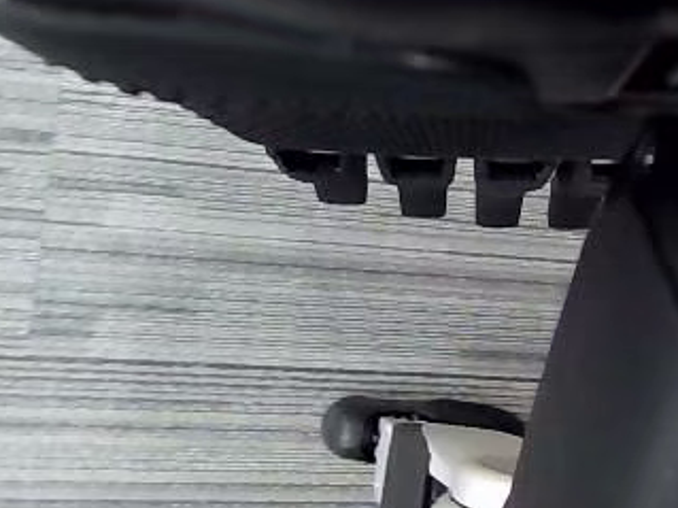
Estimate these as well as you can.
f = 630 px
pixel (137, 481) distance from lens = 59 centimetres
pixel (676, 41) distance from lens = 4 centimetres
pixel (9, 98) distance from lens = 60 centimetres
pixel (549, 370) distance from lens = 8 centimetres
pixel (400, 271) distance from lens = 59 centimetres
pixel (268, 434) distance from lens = 58 centimetres
